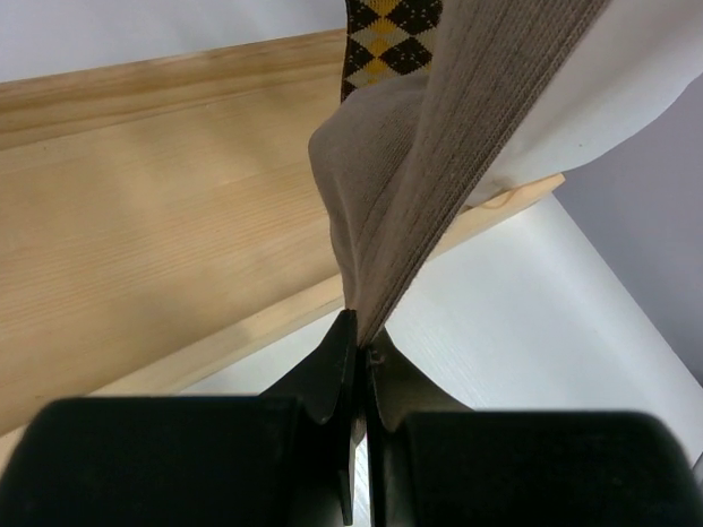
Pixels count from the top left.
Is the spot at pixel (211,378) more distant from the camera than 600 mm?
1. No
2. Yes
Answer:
1. No
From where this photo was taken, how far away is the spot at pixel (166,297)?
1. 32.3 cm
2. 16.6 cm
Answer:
1. 32.3 cm
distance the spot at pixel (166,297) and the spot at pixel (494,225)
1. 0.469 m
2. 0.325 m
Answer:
2. 0.325 m
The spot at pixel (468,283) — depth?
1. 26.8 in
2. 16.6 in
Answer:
2. 16.6 in
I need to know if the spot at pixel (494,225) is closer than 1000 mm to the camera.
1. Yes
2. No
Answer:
1. Yes
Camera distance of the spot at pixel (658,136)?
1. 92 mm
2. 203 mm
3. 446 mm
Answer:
3. 446 mm
